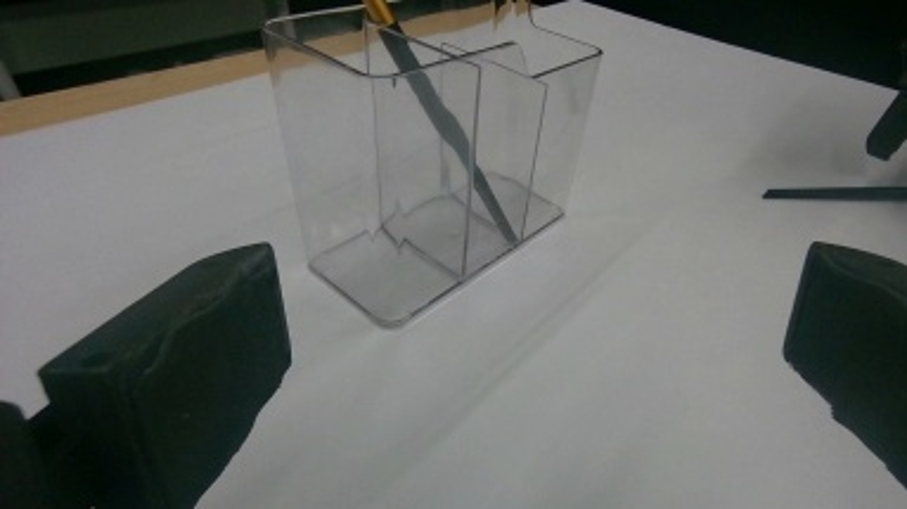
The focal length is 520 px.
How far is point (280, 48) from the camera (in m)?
0.161
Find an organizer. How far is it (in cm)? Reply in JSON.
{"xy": [434, 136], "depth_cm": 17.0}
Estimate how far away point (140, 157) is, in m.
0.286
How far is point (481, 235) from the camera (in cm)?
22.5
